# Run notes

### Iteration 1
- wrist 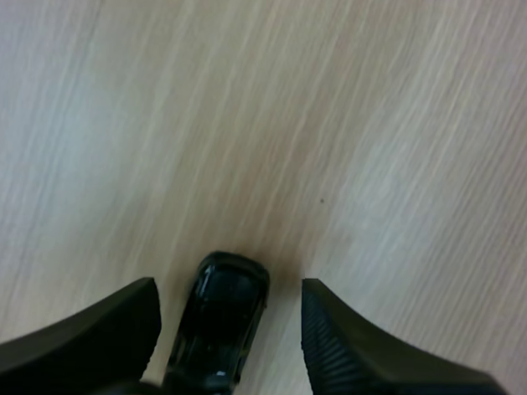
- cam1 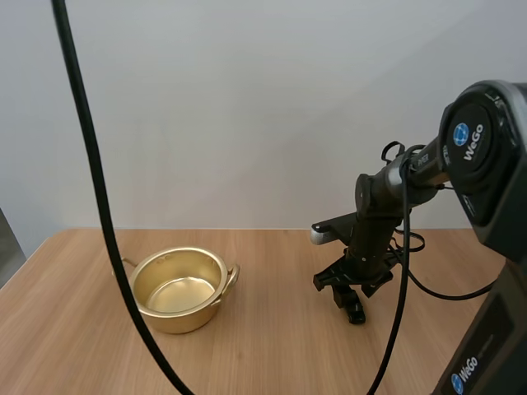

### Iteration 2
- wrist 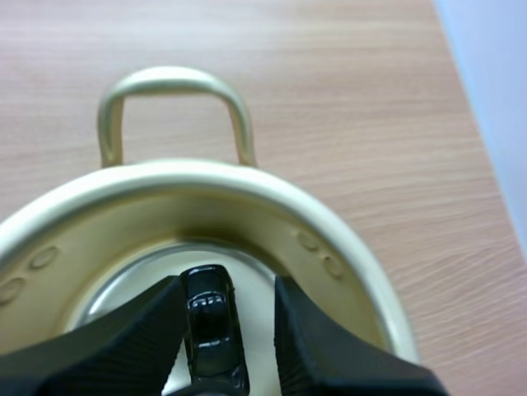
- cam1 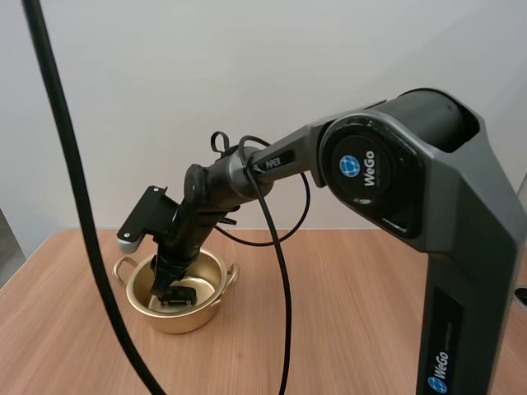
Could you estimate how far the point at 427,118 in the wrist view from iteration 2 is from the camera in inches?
9 in
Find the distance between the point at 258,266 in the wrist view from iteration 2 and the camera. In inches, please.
7 in
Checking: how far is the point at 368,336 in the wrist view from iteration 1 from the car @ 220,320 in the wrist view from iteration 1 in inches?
2 in
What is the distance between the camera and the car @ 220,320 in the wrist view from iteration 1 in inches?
4 in
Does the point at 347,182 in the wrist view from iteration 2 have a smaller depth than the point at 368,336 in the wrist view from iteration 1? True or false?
False
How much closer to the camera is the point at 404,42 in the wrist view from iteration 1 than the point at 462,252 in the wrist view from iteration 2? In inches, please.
3 in
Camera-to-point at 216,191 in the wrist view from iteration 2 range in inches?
5 in
